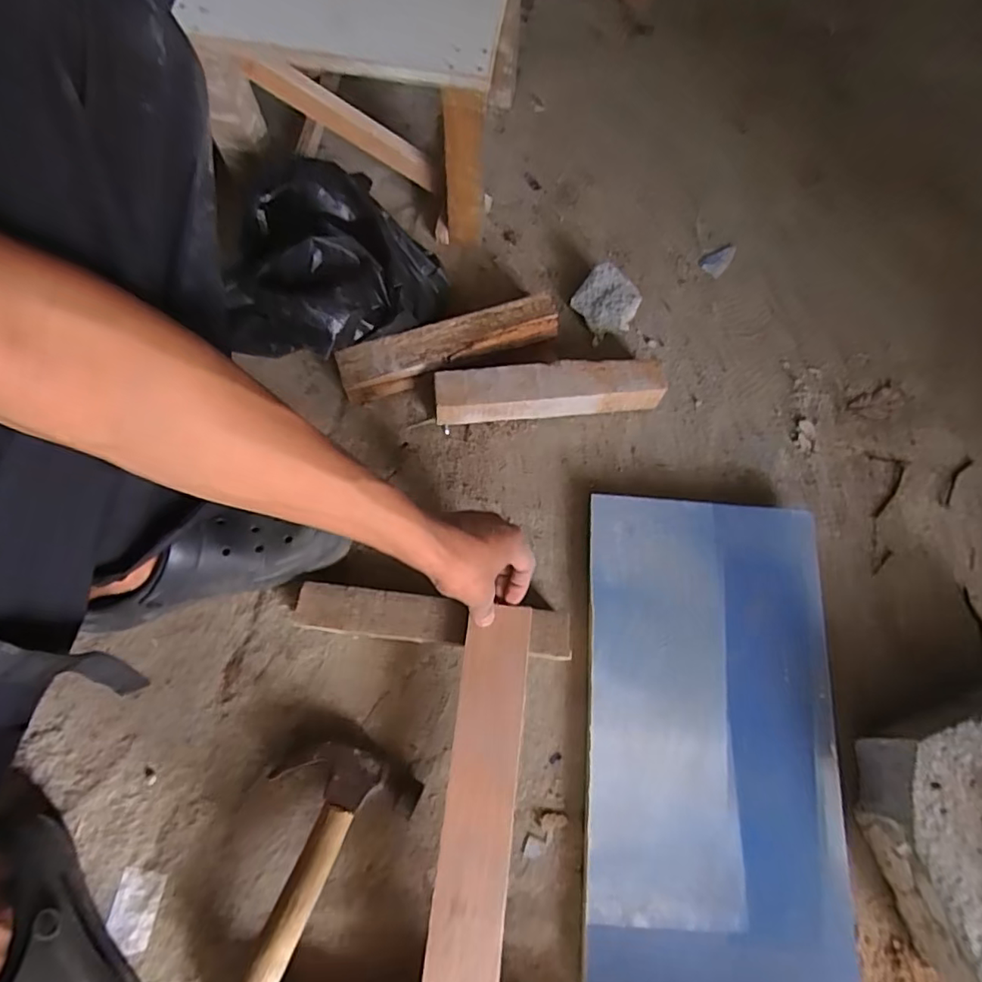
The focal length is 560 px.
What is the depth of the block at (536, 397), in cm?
60.8
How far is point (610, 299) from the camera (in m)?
0.631
